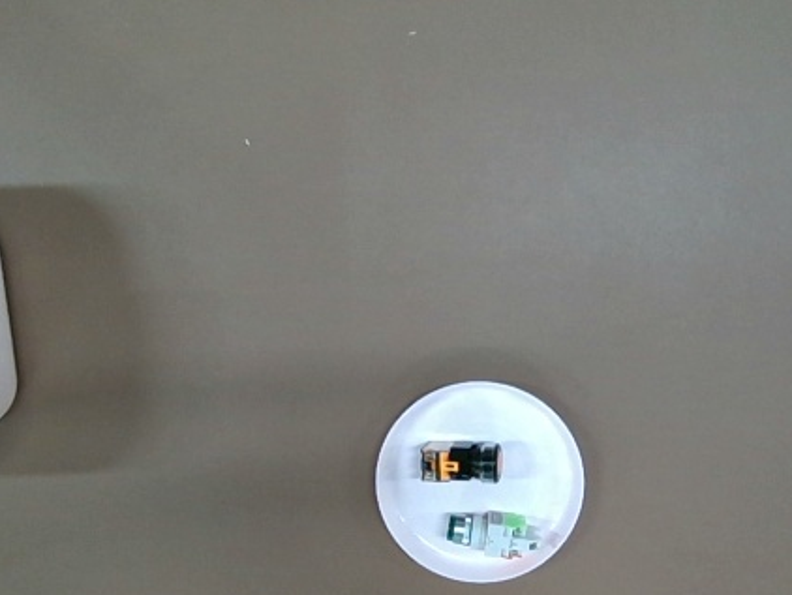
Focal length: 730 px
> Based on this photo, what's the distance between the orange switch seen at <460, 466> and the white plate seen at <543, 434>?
81 mm
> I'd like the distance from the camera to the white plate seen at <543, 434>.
645 mm
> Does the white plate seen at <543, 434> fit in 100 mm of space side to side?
Nope
